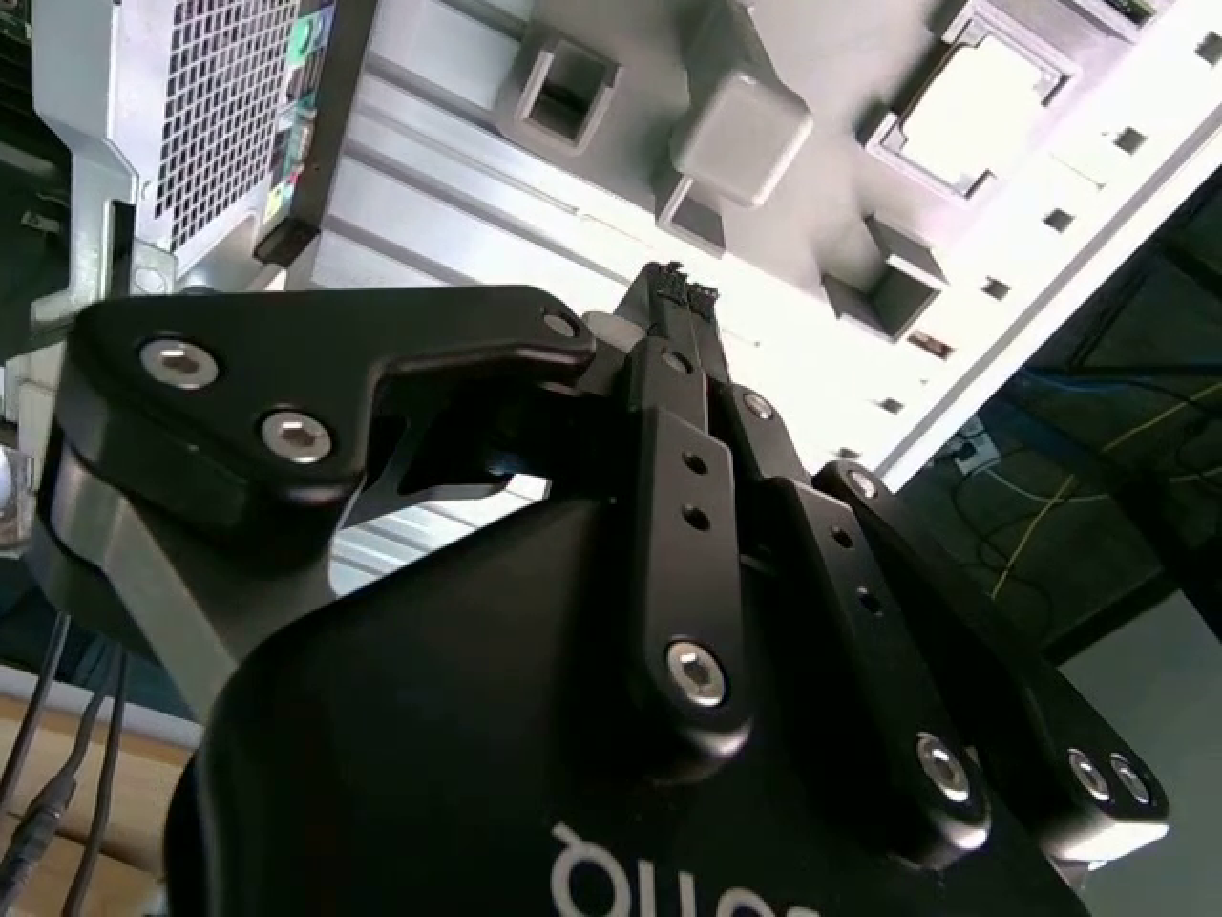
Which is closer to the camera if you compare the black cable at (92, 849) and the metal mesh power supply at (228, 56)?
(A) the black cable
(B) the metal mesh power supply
(B) the metal mesh power supply
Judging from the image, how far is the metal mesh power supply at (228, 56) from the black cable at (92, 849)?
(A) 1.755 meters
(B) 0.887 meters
(B) 0.887 meters
